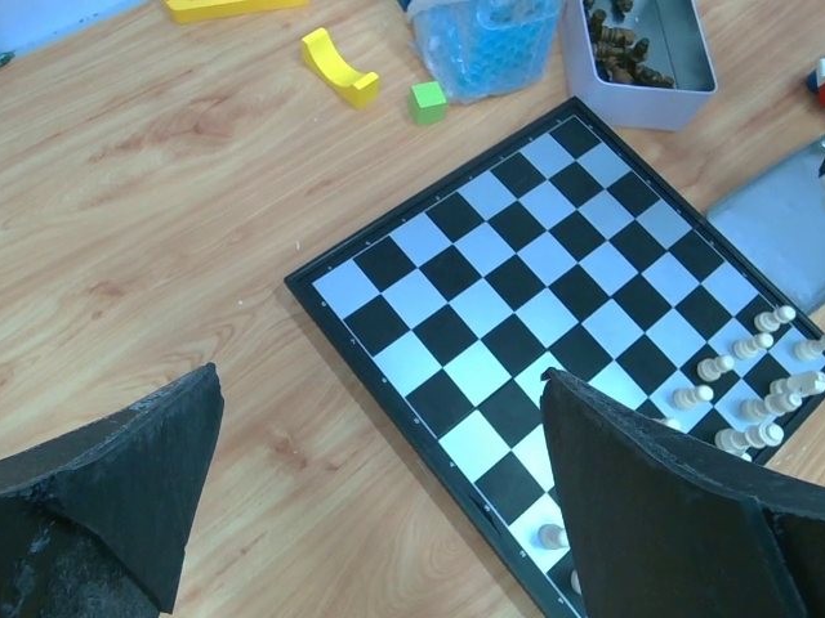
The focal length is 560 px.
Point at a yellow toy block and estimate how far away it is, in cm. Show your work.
Pixel: (355, 84)
Opposite edges: (303, 37), (373, 97)
Size in the image = √((373 - 303)² + (97 - 37)²) = 92 px
Physical size ≈ 8.2 cm
Distance = focal length × physical size / size in the image = 560 × 8.2 / 92 = 49.9 cm
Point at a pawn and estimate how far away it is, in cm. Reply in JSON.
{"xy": [811, 348], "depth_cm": 42.2}
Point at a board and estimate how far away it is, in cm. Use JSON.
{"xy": [548, 263], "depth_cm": 43.5}
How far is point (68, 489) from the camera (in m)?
0.076
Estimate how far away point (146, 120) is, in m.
0.471
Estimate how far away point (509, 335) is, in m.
0.409
